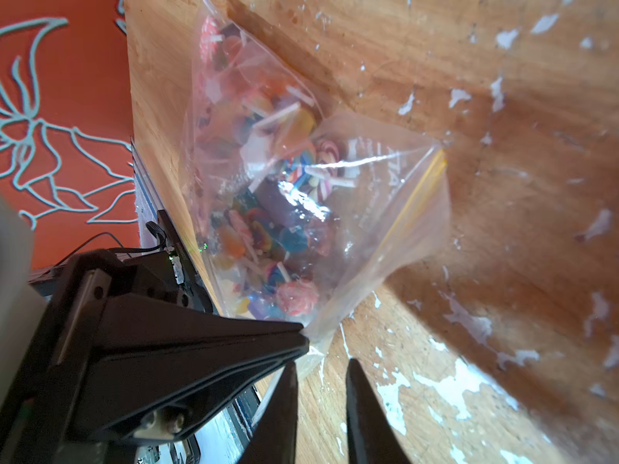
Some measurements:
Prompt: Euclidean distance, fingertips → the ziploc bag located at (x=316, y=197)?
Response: 7.1 cm

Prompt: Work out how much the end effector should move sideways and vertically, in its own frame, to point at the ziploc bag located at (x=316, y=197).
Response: 0.4 cm to the left, 4.3 cm up

